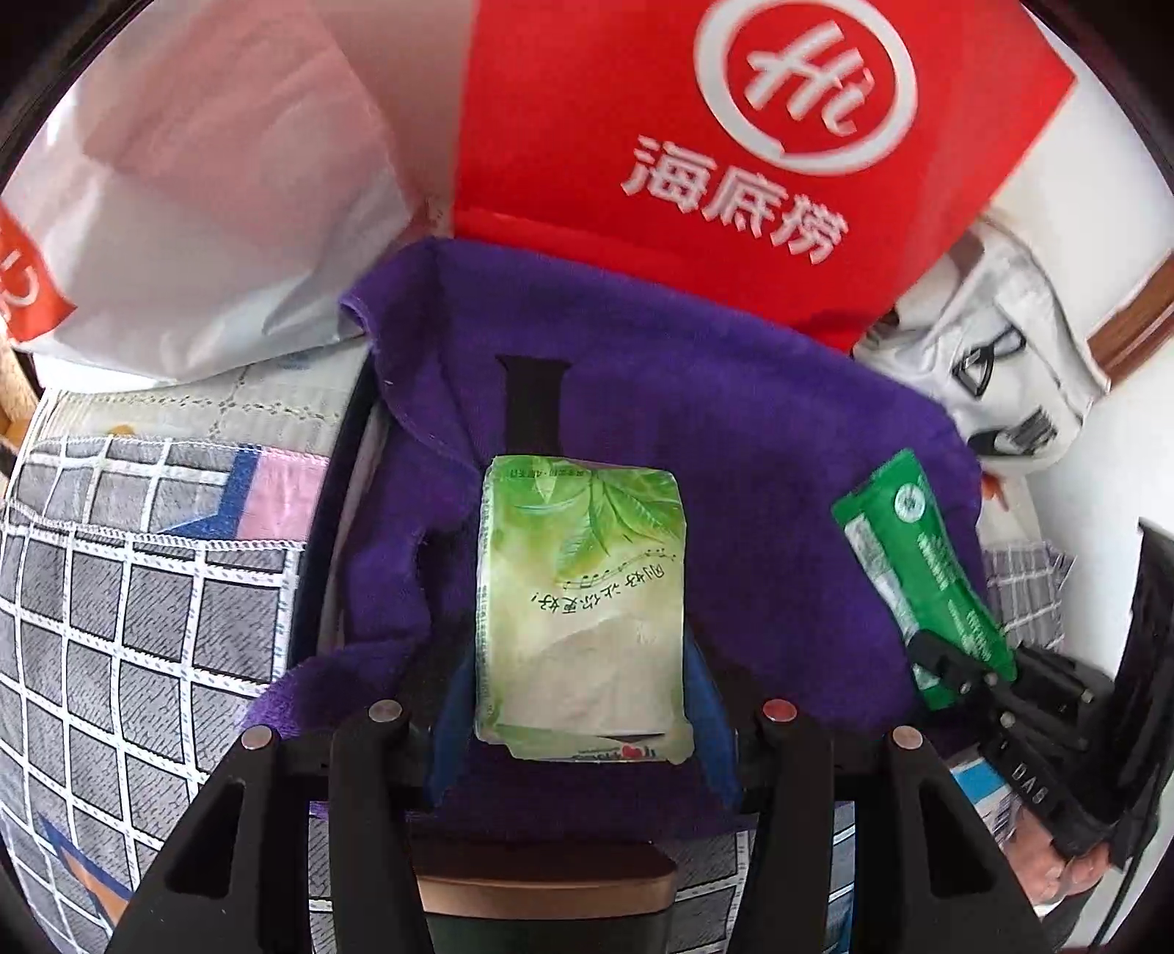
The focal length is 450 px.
Say the red paper bag at (780, 160) is blown leftward. Does it drift toward the middle or the edge of the image? the middle
Which side of centre would the red paper bag at (780, 160) appear on in a copy of this photo wrongly mirrored left-to-right twice, left or right? right
